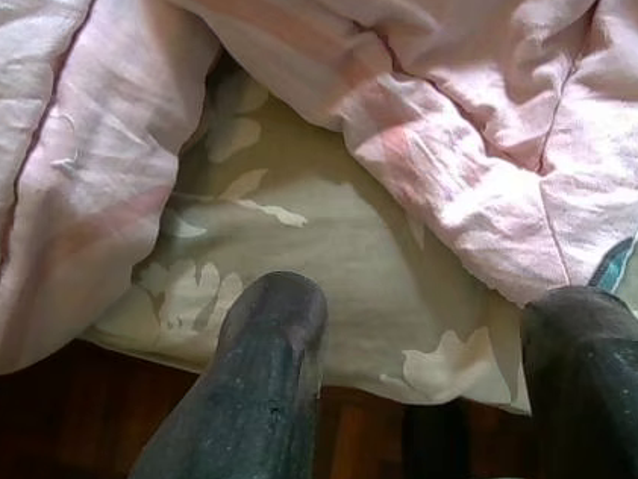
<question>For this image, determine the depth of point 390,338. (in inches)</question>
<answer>Seen from the camera, point 390,338 lies at a depth of 10.5 inches.</answer>
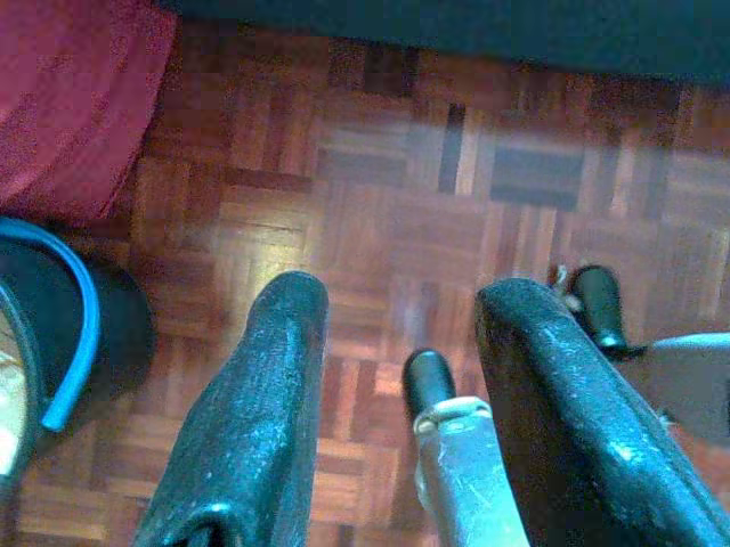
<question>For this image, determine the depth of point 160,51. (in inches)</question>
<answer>Seen from the camera, point 160,51 lies at a depth of 23.2 inches.</answer>
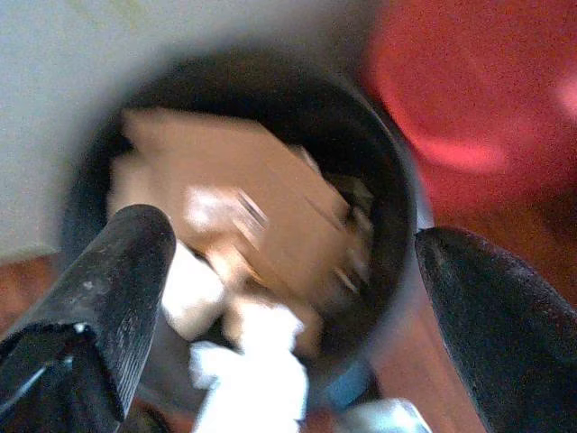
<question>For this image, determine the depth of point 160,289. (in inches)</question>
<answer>Seen from the camera, point 160,289 lies at a depth of 3.4 inches.</answer>
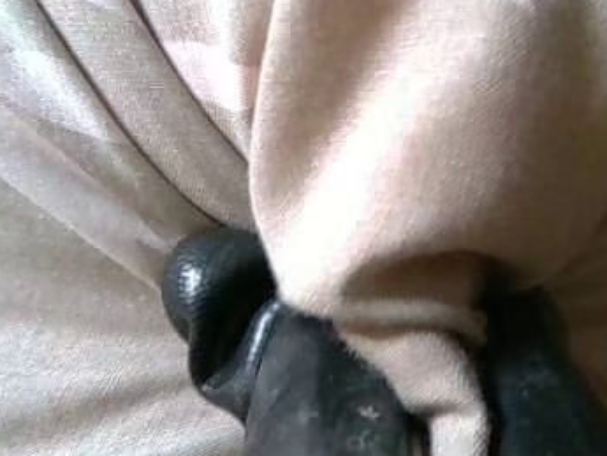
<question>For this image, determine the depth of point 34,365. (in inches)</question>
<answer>Seen from the camera, point 34,365 lies at a depth of 3.8 inches.</answer>
